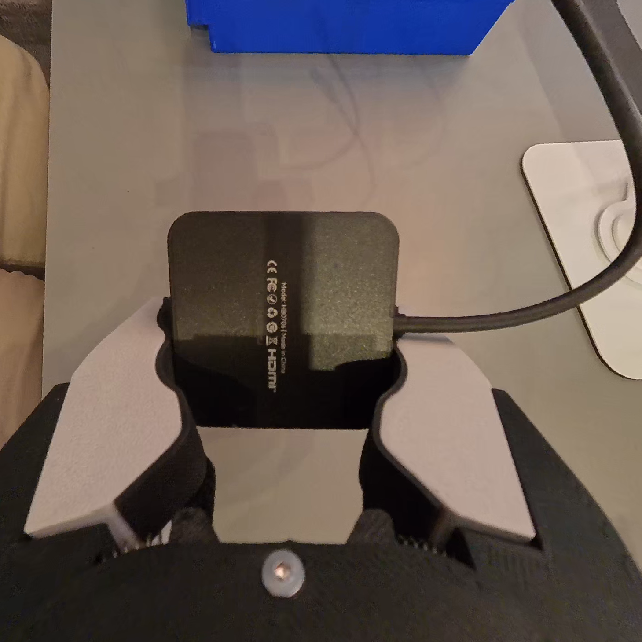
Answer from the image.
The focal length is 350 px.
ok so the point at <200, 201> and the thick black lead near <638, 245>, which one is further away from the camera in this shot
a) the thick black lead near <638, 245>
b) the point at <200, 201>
b

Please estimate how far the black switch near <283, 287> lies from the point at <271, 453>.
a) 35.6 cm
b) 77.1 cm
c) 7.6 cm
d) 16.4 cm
d

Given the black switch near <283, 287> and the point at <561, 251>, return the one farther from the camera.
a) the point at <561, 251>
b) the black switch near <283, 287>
a

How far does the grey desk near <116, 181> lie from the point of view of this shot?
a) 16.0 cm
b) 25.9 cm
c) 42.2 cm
b

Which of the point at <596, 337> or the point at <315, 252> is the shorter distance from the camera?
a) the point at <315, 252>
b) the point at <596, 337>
a

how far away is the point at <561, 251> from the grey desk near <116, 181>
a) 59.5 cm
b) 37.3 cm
b

